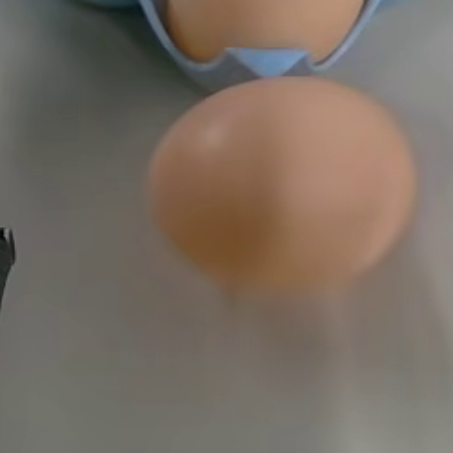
Q1. Quick one: is the egg at 281,188 under 27mm wide? True or false?
A1. False

Q2. How much distance separates the camera from the egg at 281,188?
A2. I'd estimate 133mm.

